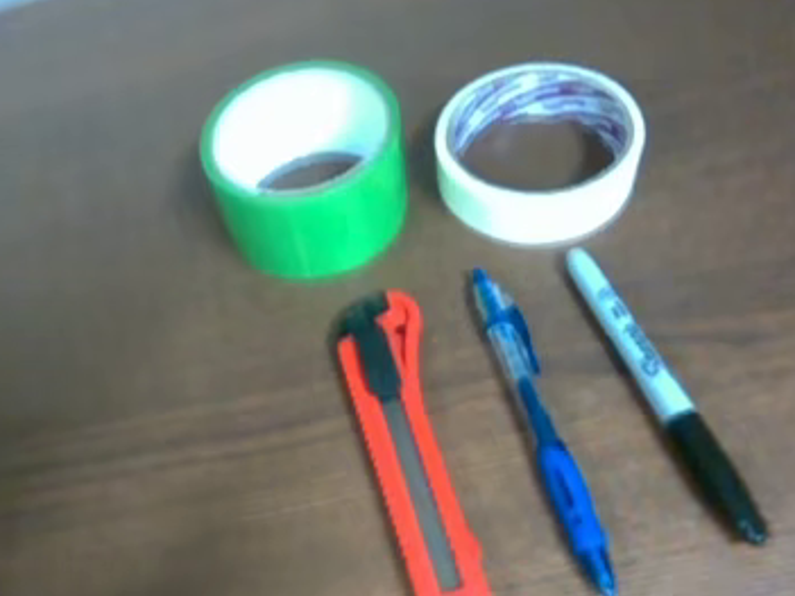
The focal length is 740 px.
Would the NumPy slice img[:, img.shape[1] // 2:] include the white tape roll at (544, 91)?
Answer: yes
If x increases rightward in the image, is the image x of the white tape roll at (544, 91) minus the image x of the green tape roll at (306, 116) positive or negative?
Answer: positive
